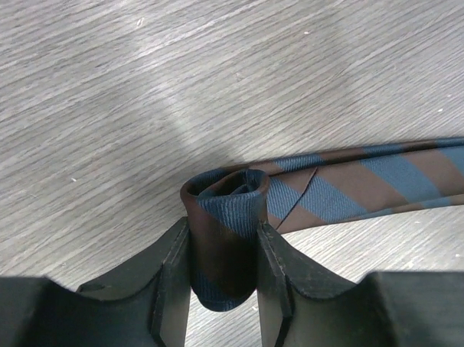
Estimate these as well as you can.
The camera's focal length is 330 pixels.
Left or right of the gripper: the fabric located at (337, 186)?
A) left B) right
B
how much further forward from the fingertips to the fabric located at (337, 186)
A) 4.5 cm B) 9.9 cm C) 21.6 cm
A
